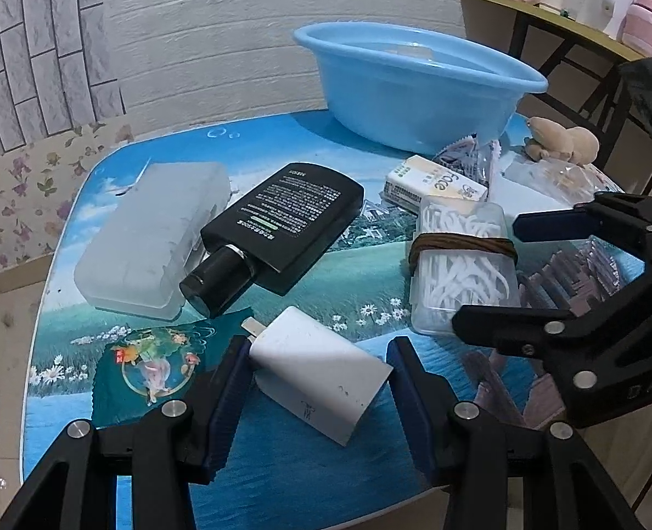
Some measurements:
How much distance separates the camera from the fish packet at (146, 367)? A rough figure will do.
roughly 131 millimeters
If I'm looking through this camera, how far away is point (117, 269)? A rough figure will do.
roughly 144 millimeters
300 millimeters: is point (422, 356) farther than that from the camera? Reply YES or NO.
NO
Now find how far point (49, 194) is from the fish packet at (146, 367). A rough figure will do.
roughly 872 millimeters
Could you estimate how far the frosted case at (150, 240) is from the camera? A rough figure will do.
roughly 158 millimeters
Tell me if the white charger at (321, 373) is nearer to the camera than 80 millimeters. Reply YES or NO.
NO
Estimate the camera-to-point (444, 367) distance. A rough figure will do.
roughly 148 millimeters
